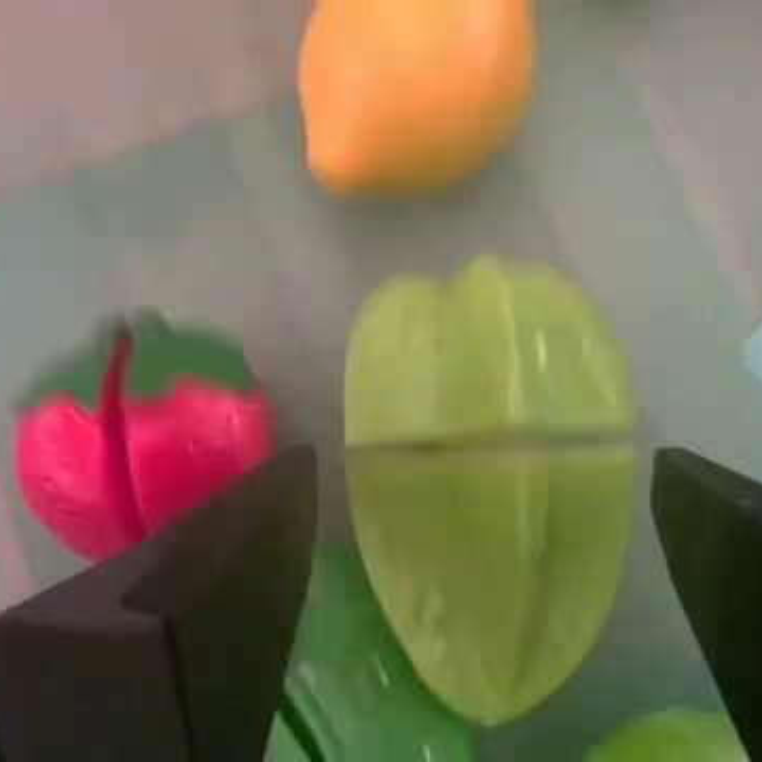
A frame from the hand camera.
**Question:** From the spot where the gripper fingertips meet, where is the yellow lemon? I want three numbers in cm, along the camera axes x right, y down, z forward.
**Answer:** (-1.0, -6.9, 1.0)

